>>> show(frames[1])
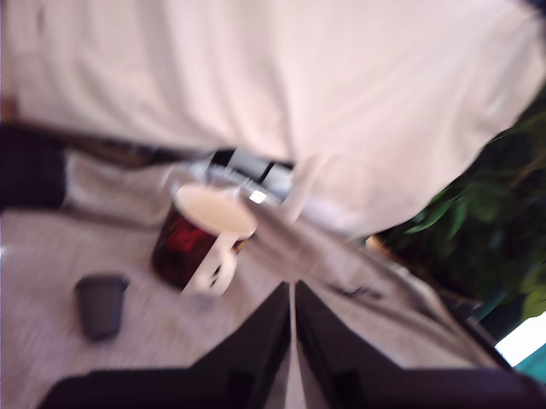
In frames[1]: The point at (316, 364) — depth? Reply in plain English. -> The point at (316, 364) is at a depth of 86 mm.
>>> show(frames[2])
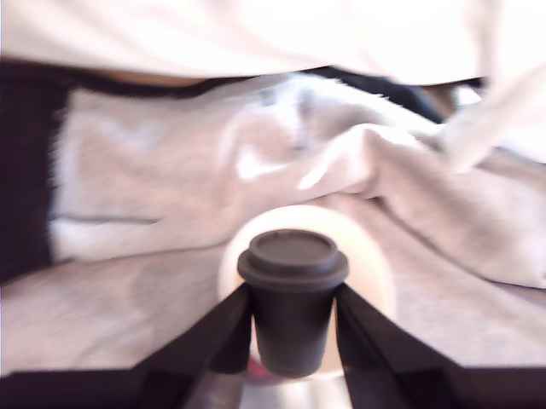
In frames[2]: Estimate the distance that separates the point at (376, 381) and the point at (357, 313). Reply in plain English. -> Going straight from the point at (376, 381) to the point at (357, 313) covers 21 mm.
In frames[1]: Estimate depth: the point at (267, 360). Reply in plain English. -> Looking through the camera, the point at (267, 360) is about 86 mm away.
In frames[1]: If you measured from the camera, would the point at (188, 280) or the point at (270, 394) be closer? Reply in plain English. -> Depth-wise, of the point at (188, 280) and the point at (270, 394), the nearer is the point at (270, 394).
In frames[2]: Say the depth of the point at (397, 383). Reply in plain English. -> Judging by eye, the point at (397, 383) is 73 mm from the camera.
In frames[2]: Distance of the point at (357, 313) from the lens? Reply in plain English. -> The range from the camera to the point at (357, 313) is 103 mm.
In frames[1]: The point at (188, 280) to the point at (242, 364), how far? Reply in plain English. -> The point at (188, 280) and the point at (242, 364) are 266 mm apart.
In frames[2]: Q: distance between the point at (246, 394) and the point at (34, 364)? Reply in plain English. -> Going straight from the point at (246, 394) to the point at (34, 364) covers 114 mm.
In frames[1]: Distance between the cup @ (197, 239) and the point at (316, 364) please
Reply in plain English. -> distance from the cup @ (197, 239) to the point at (316, 364) is roughly 249 mm
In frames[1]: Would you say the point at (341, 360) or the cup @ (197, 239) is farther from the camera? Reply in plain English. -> For the point at (341, 360) versus the cup @ (197, 239), the deeper object is the cup @ (197, 239).
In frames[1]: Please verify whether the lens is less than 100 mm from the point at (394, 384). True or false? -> True
